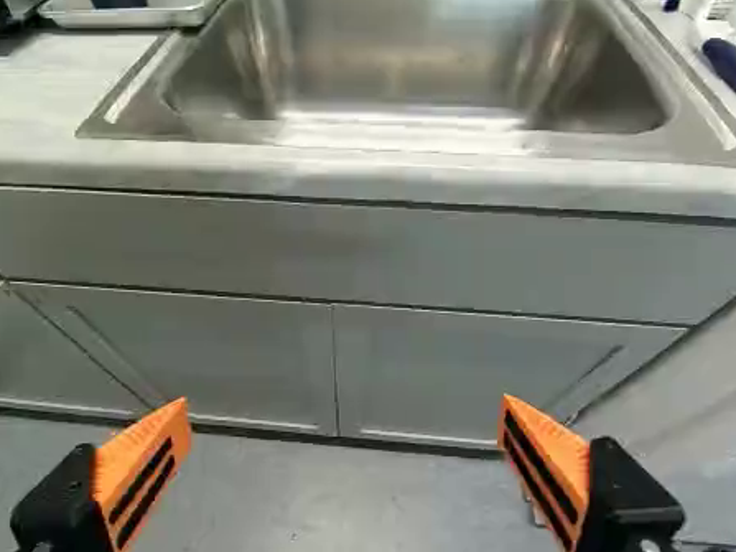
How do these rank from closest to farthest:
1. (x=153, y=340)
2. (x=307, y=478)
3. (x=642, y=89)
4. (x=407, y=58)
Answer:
1. (x=642, y=89)
2. (x=153, y=340)
3. (x=407, y=58)
4. (x=307, y=478)

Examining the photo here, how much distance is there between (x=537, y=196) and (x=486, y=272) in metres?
0.10

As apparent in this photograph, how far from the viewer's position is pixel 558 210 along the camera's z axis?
373mm

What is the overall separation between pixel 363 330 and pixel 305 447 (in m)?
0.57

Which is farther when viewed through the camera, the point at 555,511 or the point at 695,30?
the point at 695,30

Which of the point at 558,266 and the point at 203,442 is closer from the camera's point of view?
the point at 558,266

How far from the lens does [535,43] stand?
2.208 feet

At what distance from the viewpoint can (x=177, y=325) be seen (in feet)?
1.84

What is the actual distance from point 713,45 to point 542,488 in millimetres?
548

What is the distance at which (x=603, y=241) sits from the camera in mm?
395

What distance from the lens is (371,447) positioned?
0.97m

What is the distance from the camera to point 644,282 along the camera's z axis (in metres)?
0.44

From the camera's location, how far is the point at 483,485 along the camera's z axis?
3.071ft

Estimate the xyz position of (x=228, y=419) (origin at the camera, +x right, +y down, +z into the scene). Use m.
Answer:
(-0.330, 0.338, 0.873)

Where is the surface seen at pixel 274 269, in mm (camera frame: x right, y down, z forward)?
(-109, -6, 449)

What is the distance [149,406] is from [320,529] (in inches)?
19.31

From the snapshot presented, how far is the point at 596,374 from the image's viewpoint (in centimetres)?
59.9
